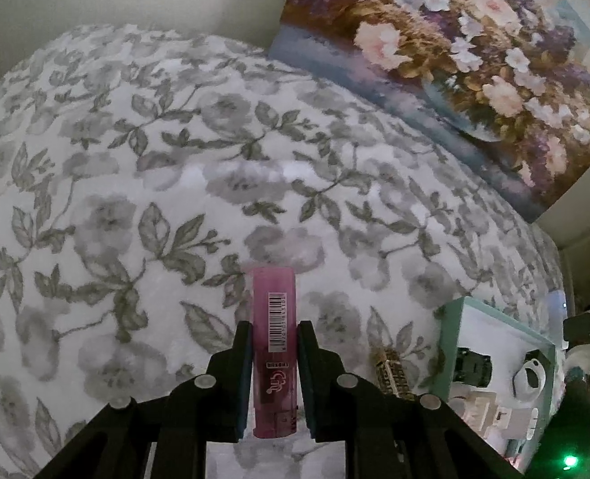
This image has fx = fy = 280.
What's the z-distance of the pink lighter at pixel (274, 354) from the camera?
11.1 centimeters.
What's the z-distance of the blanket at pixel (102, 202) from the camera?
20.1 centimeters.
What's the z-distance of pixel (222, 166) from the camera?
24.4 centimeters.
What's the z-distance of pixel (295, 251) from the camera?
23.7 centimeters.
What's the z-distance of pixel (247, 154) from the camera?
26.7 centimeters.
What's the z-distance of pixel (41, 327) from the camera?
14.1 centimeters.
